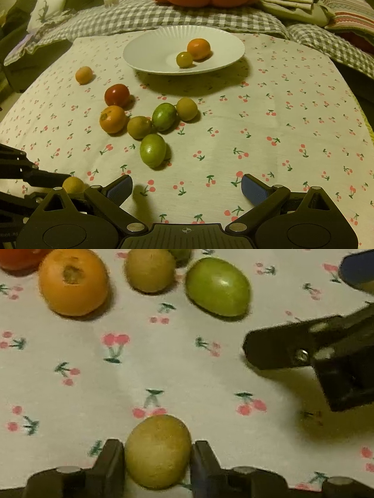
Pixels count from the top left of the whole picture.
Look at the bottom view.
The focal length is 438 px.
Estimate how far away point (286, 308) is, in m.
0.236
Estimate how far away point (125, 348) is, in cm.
20.3
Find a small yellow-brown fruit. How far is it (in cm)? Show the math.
Position in the image: (158, 450)
Edge pixels: (158, 414), (158, 490)
Span in pixels = 490 - 414 = 76 px
True span ≈ 2.8 cm
Distance = focal length * true span / span in pixels = 438 * 2.8 / 76 = 16.1 cm
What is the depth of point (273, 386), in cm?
20.0
